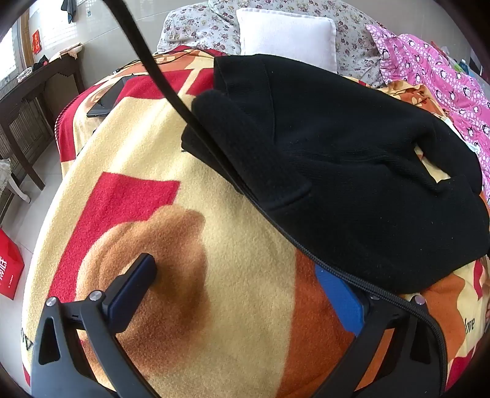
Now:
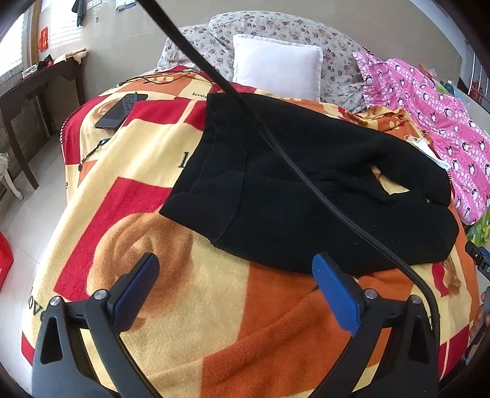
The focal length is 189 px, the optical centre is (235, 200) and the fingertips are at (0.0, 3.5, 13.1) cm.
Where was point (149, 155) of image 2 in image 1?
[142, 140]
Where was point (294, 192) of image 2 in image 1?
[354, 179]
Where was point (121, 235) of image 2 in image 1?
[107, 255]
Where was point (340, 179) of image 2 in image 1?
[395, 162]
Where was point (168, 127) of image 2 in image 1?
[165, 102]
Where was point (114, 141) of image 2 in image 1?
[100, 127]
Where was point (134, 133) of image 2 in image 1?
[123, 114]
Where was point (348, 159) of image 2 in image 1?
[396, 136]
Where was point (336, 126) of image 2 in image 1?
[375, 97]
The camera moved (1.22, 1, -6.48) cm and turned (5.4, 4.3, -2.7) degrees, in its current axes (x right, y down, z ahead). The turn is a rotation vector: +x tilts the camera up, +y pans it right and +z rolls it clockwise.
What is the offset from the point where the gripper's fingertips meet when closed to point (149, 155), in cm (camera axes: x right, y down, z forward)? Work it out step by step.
Same point in image 1: (142, 140)
Lens distortion: large, but it has little effect on this depth
With the camera's turn undone = (142, 140) rotated by (-5.4, -4.3, 2.7) degrees = (129, 152)
Parallax in x = 129 - 149 = -20 px
Pixels from centre = 129 - 235 = -106 px
Depth = (focal length * move right - pixels from centre * move ahead) / parallax = (189 * 1.22 - (-106) * (-6.48)) / (-20) = (230.58 - 686.88) / (-20) = -456.3 / (-20) = 22.8 cm
Right of the camera: about -11.4 cm
Down from the camera: about -6.0 cm
Offset = (right, down, depth) - fingertips = (-11.4, -6.0, 22.8) - (0.0, 3.5, 13.1) = (-11.4, -9.5, 9.7) cm
Between the fingers? no
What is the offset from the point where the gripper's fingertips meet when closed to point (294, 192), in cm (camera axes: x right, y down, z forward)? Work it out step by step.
Same point in image 1: (354, 179)
Lens distortion: too large to triangulate
Depth by eye: about 19.0 cm
Right of the camera: about 6.2 cm
Down from the camera: about -0.8 cm
Offset = (right, down, depth) - fingertips = (6.2, -0.8, 19.0) - (0.0, 3.5, 13.1) = (6.2, -4.3, 5.9) cm
Between the fingers? no
